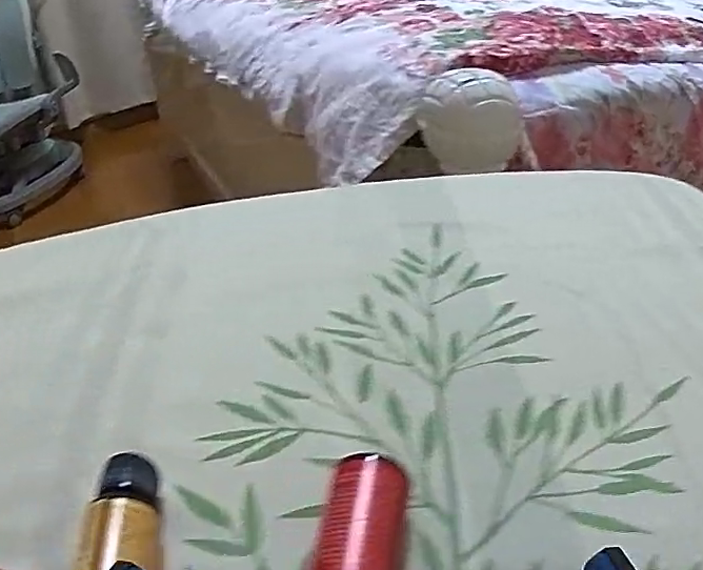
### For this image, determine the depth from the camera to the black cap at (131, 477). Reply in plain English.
The camera sees the black cap at (131, 477) at a depth of 17.9 centimetres.

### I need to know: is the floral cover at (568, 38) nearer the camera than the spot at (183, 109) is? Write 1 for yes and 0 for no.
1

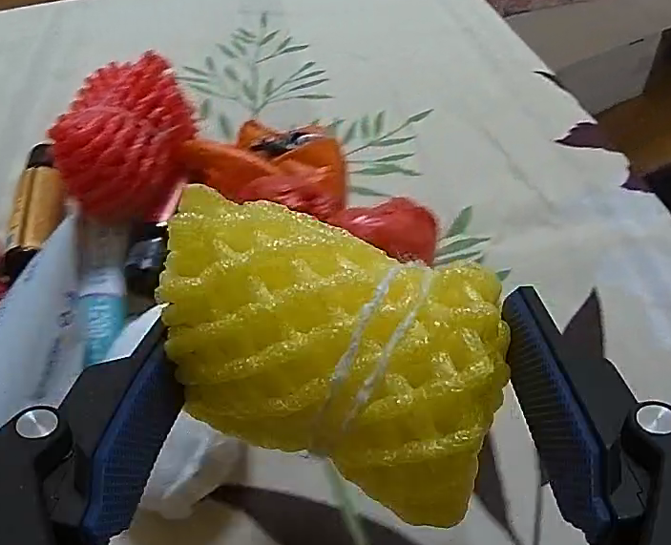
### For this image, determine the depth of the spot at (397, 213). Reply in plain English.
The camera sees the spot at (397, 213) at a depth of 18.9 centimetres.

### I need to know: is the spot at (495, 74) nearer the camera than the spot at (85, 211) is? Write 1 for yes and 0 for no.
0

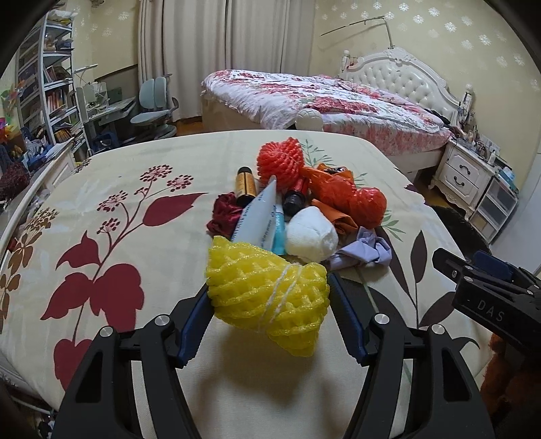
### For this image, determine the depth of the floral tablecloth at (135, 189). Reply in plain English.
The camera sees the floral tablecloth at (135, 189) at a depth of 25.6 centimetres.

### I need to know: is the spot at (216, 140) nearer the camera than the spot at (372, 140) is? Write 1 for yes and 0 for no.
1

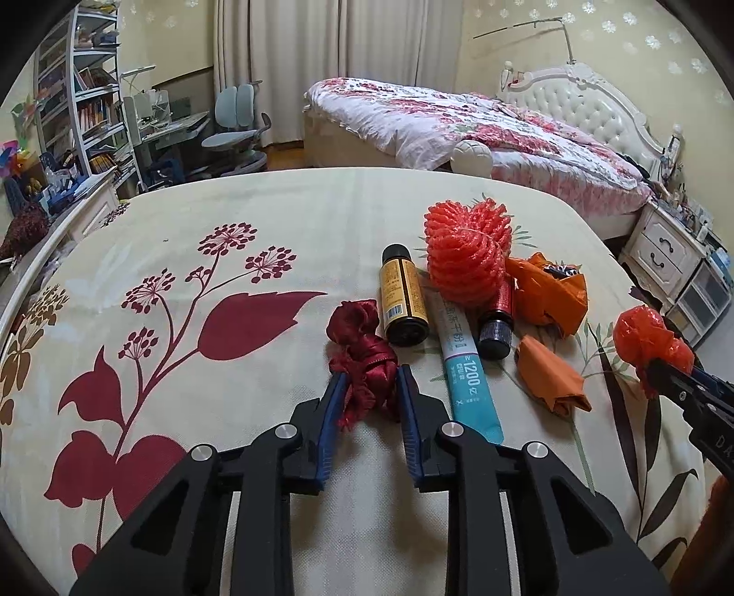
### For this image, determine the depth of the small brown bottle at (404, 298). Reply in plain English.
The camera sees the small brown bottle at (404, 298) at a depth of 14.9 centimetres.

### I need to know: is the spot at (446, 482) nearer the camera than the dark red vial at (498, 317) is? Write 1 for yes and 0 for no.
1

